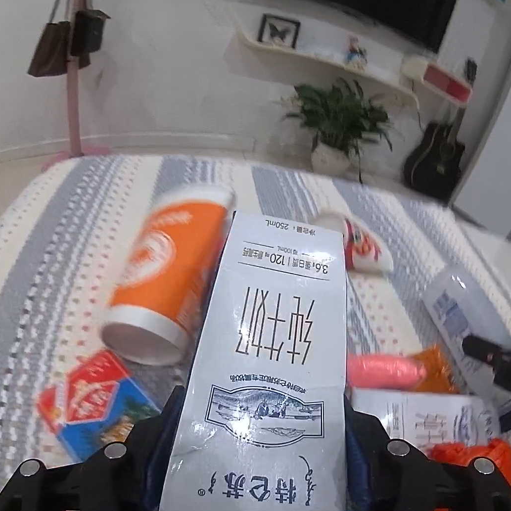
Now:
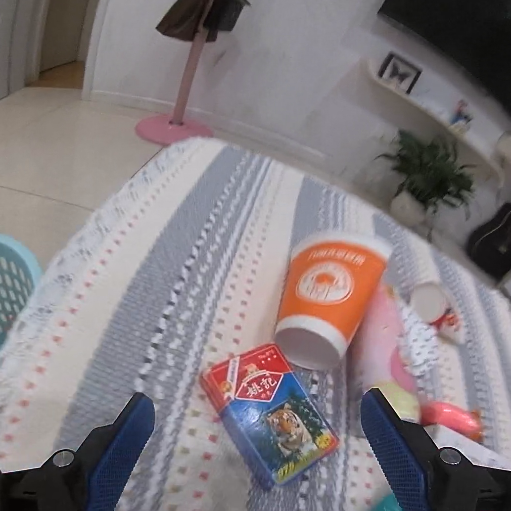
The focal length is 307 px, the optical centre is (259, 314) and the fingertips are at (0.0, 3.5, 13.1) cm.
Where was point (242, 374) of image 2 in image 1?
[71, 395]
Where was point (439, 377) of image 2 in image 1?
[369, 320]
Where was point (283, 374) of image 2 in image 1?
[117, 382]
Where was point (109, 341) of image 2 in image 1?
out of view
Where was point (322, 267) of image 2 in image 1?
[141, 244]
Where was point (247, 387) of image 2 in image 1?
[76, 408]
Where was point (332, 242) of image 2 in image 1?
[162, 208]
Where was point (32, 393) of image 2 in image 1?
out of view
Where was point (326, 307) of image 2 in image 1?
[140, 288]
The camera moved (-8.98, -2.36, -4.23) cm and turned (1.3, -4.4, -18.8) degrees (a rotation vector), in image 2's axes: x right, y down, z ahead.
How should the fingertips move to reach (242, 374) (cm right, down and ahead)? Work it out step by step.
Same point in image 1: (71, 395)
Lens distortion: too large to triangulate
Depth by eye ≈ 19.0 cm
Right of the camera = (x − centre x) × depth ÷ focal length = (242 − 259) × 19.0 ÷ 307 = -1.1 cm
Down from the camera = (y − centre y) × depth ÷ focal length = (374 − 314) × 19.0 ÷ 307 = 3.7 cm
Offset = (right, down, depth) − fingertips = (-1.1, 3.7, 19.0) − (0.0, 3.5, 13.1) = (-1.1, 0.2, 5.9) cm
Would closing now pinch that exact spot? no
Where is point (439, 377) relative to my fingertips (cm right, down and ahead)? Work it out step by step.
Same point in image 1: (369, 320)
Lens distortion: too large to triangulate
Depth by eye ≈ 28.6 cm
Right of the camera ≈ 19.5 cm
Down from the camera ≈ 6.8 cm
Offset = (right, down, depth) − fingertips = (19.5, 6.8, 28.6) − (0.0, 3.5, 13.1) = (19.5, 3.3, 15.5) cm
Would closing now pinch that exact spot? no
